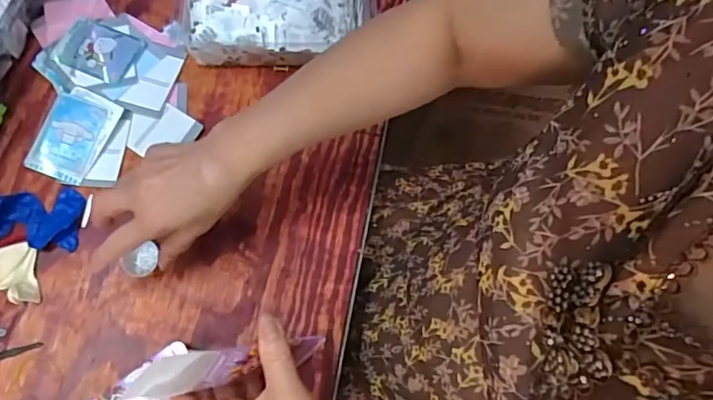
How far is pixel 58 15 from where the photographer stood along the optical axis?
574 millimetres

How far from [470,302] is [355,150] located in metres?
0.204

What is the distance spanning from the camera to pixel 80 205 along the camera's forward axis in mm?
499

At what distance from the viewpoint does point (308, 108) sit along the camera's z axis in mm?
413

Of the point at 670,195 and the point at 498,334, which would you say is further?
the point at 498,334

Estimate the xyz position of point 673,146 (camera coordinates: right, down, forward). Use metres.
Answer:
(0.127, -0.022, 0.236)

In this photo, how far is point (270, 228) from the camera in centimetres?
51.1

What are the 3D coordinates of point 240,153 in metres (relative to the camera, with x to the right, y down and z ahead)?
(-0.094, -0.037, 0.407)

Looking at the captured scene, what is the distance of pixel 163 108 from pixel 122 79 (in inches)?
2.28

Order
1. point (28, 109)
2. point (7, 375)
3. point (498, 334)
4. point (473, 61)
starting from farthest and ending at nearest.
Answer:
point (28, 109) → point (7, 375) → point (473, 61) → point (498, 334)

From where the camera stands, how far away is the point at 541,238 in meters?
0.275

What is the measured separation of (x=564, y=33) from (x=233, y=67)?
1.205ft

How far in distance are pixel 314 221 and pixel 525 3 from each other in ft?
0.870

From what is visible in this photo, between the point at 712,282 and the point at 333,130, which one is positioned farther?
the point at 333,130

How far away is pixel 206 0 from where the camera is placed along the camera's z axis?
1.815 feet

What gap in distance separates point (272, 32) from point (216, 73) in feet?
0.261

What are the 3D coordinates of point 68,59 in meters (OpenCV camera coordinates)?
(-0.321, -0.157, 0.541)

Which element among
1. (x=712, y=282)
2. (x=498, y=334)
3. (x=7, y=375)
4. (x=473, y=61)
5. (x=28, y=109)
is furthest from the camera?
(x=28, y=109)

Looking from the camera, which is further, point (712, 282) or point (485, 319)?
point (485, 319)

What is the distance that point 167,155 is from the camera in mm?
407

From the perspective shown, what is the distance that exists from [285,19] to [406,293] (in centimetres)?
30.8

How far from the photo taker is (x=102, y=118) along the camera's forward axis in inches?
20.55

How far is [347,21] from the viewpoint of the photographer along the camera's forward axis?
22.40 inches
